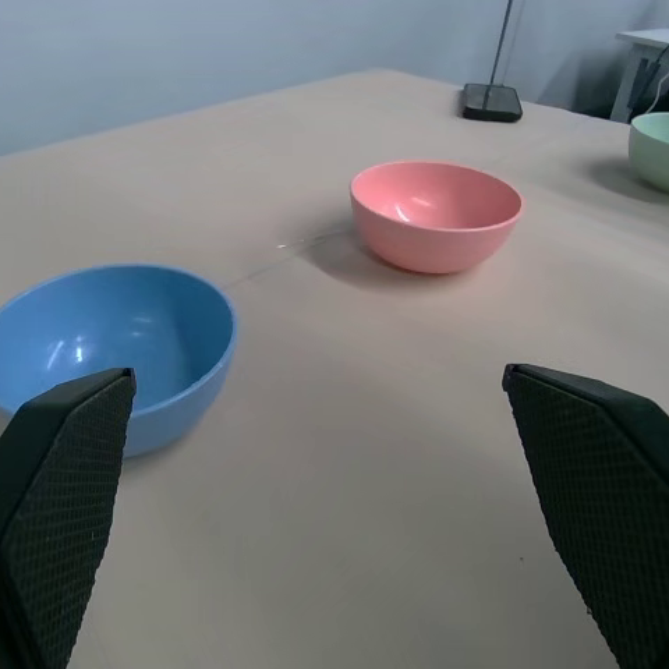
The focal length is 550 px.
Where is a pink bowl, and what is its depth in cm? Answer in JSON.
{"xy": [455, 219], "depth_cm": 47.2}
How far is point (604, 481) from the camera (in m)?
0.073
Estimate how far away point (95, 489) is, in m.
0.081
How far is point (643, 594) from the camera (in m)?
0.066
